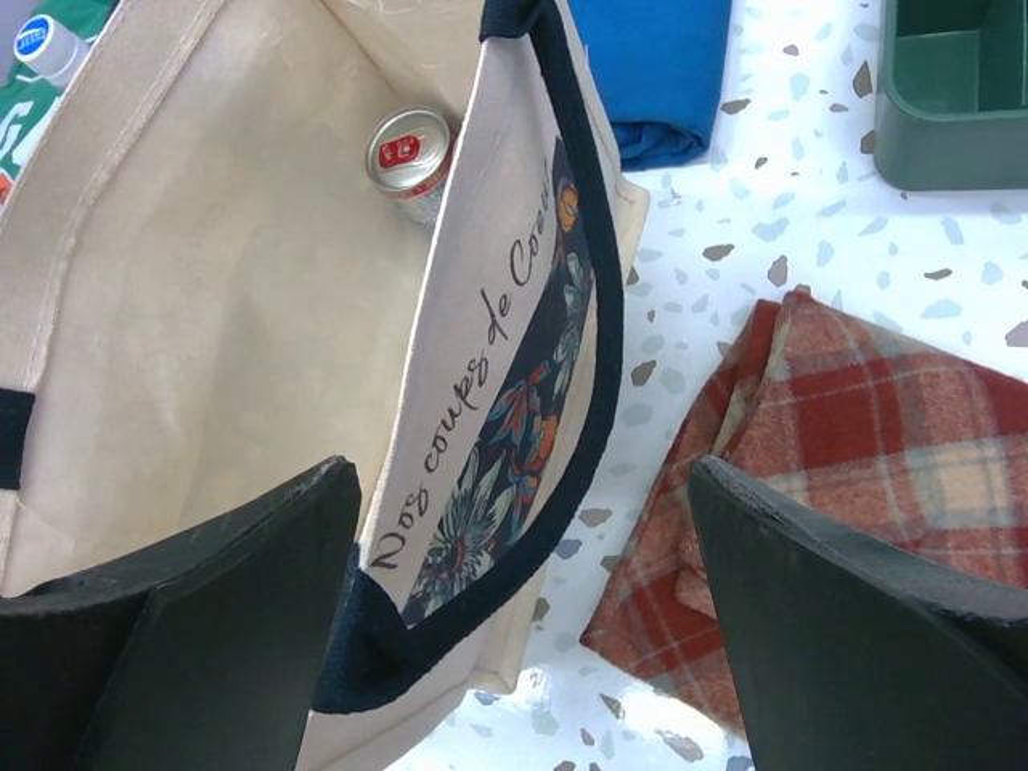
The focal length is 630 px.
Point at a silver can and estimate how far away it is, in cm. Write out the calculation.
Location: (412, 143)
Opposite edges: (398, 203), (420, 108)
Apparent span = sqrt((420 - 398)^2 + (203 - 108)^2) = 98 px
Physical span ≈ 5.4 cm
Depth = focal length * physical span / apparent span = 630 * 5.4 / 98 = 34.7 cm
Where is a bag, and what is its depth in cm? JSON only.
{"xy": [227, 317], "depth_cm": 32.7}
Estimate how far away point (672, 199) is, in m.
0.428
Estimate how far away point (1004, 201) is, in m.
0.362
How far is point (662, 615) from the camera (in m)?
0.357
